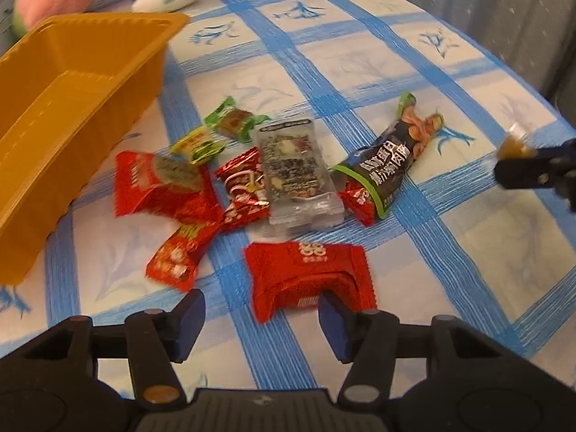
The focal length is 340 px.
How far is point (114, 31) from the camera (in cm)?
26.9
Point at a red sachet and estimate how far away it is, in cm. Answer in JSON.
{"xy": [289, 274], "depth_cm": 16.4}
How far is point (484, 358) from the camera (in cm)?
6.8
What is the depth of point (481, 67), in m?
0.288
